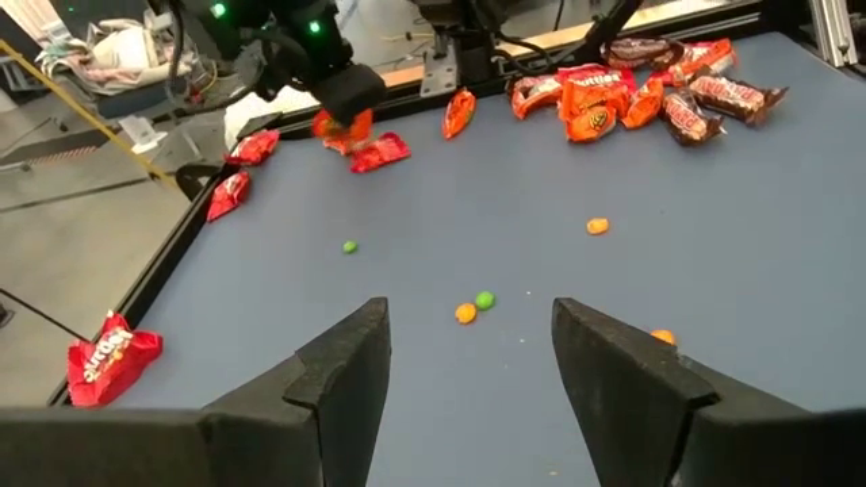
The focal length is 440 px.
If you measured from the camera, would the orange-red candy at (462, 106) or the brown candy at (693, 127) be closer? brown candy
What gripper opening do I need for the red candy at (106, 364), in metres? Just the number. 0.046
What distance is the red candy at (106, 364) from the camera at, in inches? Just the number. 14.5
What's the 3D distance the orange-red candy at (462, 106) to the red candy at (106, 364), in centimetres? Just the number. 45.6
